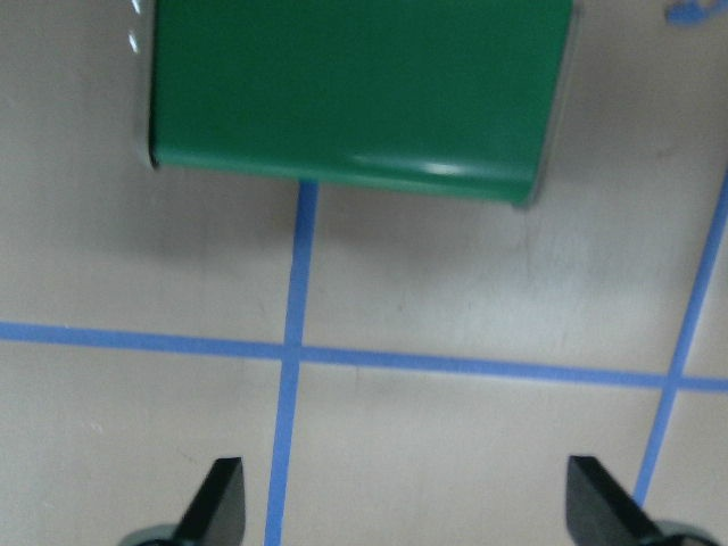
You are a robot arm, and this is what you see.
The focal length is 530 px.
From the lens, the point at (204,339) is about 28.5cm away.
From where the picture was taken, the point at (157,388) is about 28.8cm away.
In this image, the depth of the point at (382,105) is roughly 19.9cm.
